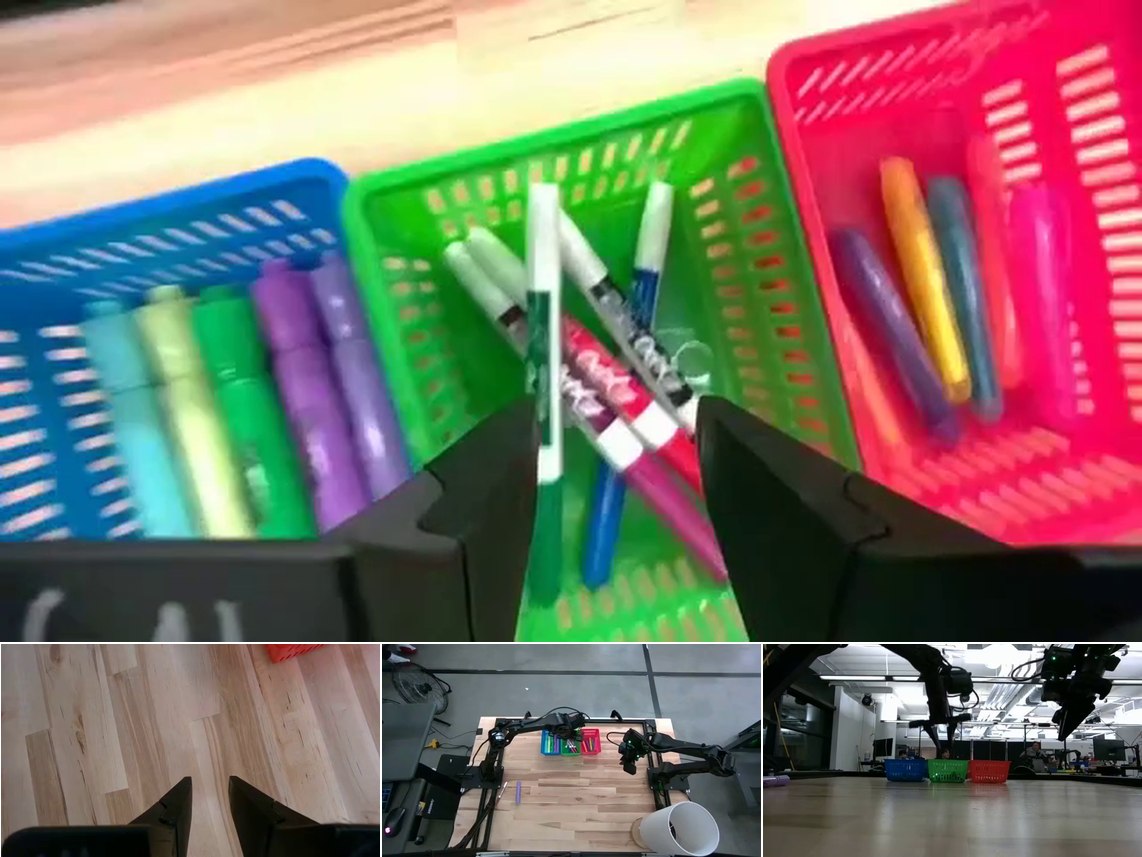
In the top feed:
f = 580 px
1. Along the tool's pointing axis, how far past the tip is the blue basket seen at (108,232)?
40 mm
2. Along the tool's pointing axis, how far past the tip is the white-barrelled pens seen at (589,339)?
71 mm
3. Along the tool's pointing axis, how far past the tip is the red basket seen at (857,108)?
108 mm
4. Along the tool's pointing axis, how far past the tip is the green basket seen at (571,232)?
74 mm
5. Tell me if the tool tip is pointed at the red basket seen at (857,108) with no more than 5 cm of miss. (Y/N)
N
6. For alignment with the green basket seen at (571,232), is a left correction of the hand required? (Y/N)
Y
